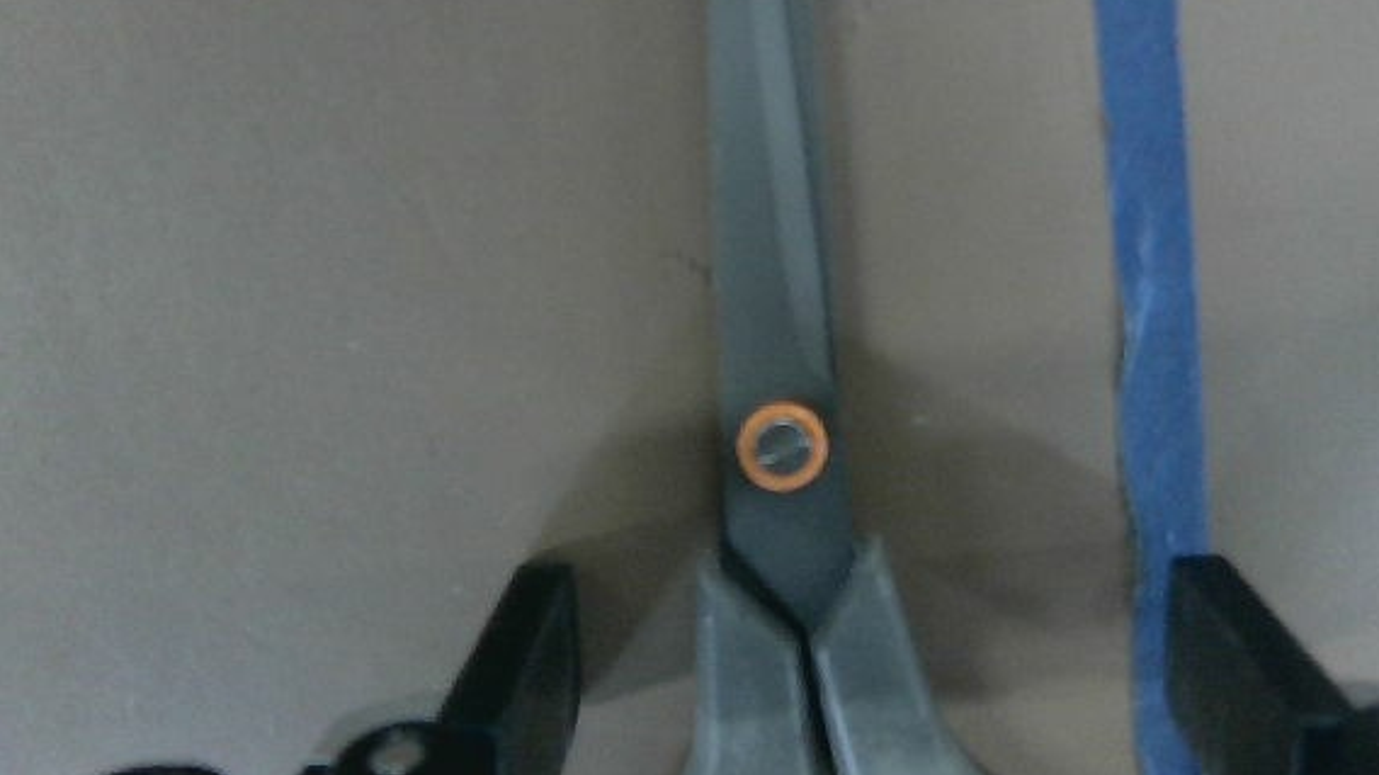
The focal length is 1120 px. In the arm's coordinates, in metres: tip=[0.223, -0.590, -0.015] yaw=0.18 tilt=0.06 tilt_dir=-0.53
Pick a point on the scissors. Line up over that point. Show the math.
Scissors: at (775, 302)
Spot straight below the gripper: (867, 683)
Offset right in the picture: about -0.013 m
Offset up in the picture: about 0.058 m
Picture right, in the arm's axes = (cos(yaw), sin(yaw)) = (cos(0.18), sin(0.18)) = (0.984, 0.179)
Picture up, in the arm's axes = (-sin(yaw), cos(yaw)) = (-0.179, 0.984)
Move = offset right * picture right + offset up * picture up = -0.013 * (0.984, 0.179) + 0.058 * (-0.179, 0.984) = (-0.023, 0.055) m
New position = tip + move = (0.223, -0.590) + (-0.023, 0.055) = (0.200, -0.535) m
Length of the move = sqrt((-0.023)^2 + 0.055^2) = 0.060 m
Lined up before the move (within 0.02 m)? 0.060 >= 0.02, so no
